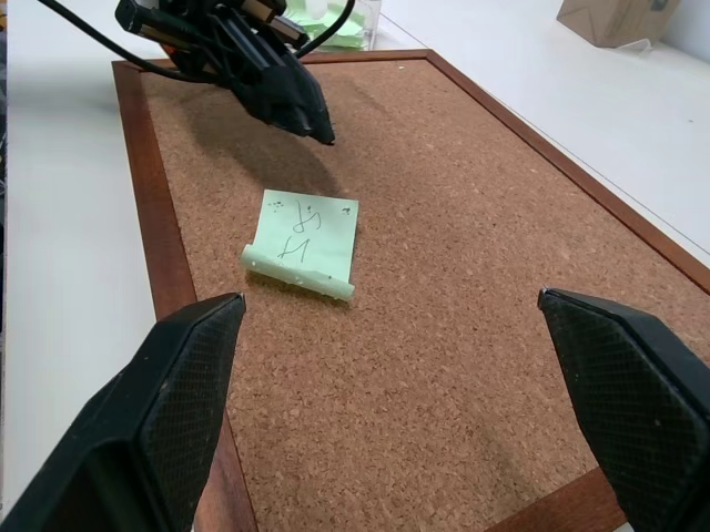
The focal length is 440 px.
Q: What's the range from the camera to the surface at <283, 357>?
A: 176 mm
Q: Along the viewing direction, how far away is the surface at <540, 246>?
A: 248 mm
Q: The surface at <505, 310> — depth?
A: 211 mm
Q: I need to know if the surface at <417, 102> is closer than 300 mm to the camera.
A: no
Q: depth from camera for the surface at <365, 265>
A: 219 mm
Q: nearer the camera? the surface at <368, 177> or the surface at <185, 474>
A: the surface at <185, 474>
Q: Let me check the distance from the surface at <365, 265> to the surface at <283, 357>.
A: 66 mm
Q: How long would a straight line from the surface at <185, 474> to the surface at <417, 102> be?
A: 341 mm
